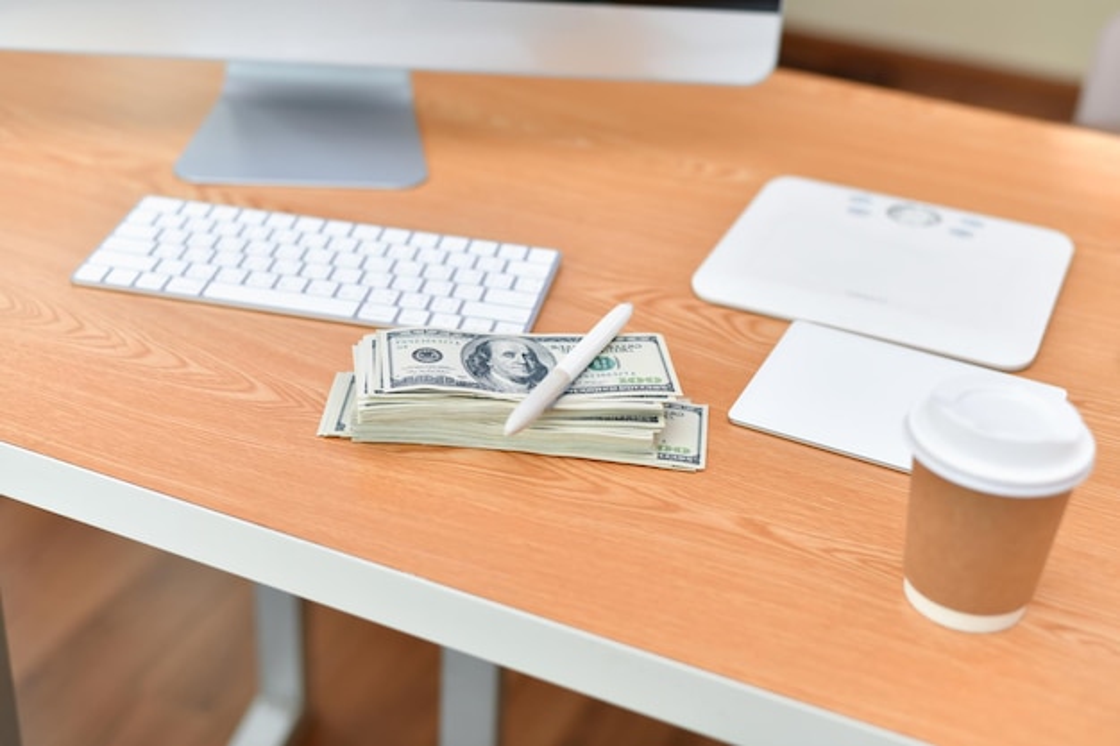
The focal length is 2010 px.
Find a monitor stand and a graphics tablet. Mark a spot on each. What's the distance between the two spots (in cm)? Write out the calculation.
Monitor stand: pixel (308, 129), depth: about 141.1 cm
Graphics tablet: pixel (890, 271), depth: about 124.6 cm
Gap in the image plane: about 39.6 cm
Depth gap = 141.1 - 124.6 = 16.5 cm
Straight-line distance = sqrt(gap in the image plane^2 + depth gap^2) = sqrt(39.6^2 + 16.5^2) = 42.9 cm
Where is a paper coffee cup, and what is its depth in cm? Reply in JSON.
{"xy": [986, 496], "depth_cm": 92.3}
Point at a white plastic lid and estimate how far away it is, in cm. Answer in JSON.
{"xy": [1001, 437], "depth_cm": 91.5}
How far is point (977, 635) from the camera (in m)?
0.969
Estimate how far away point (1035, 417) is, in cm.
93.6
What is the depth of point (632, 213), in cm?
133.0
